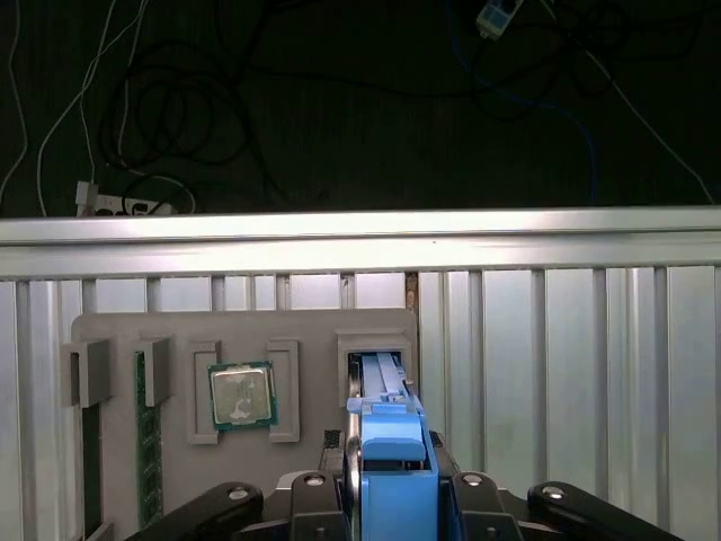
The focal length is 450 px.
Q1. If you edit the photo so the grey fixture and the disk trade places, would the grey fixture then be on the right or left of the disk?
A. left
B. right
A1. B

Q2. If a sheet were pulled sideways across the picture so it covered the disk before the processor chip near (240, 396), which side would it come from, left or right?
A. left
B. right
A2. B

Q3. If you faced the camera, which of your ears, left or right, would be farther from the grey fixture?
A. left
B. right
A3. A

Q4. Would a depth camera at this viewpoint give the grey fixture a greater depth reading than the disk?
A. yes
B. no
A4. A

